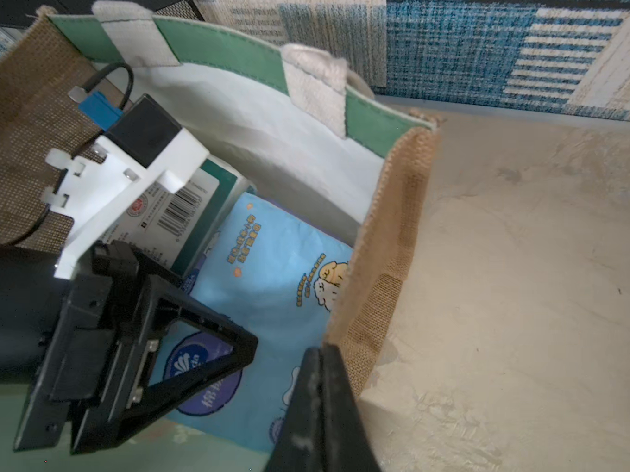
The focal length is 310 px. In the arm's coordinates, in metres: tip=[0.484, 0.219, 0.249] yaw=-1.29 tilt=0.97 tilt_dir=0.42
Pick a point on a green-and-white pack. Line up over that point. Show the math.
Green-and-white pack: at (188, 207)
Going straight down, the gripper lands at: (367, 372)
Offset right in the picture ≈ -0.119 m
Offset up in the picture ≈ 0.100 m
Picture right, in the arm's axes = (cos(yaw), sin(yaw)) = (cos(-1.29), sin(-1.29)) = (0.277, -0.961)
Picture up, in the arm's axes = (-sin(yaw), cos(yaw)) = (0.961, 0.277)
Move = offset right * picture right + offset up * picture up = -0.119 * (0.277, -0.961) + 0.100 * (0.961, 0.277) = (0.063, 0.142) m
New position = tip + move = (0.484, 0.219) + (0.063, 0.142) = (0.547, 0.361) m
Length of the move = sqrt(0.063^2 + 0.142^2) = 0.155 m
Lined up to begin with (within 0.02 m)? 0.155 >= 0.02, so no
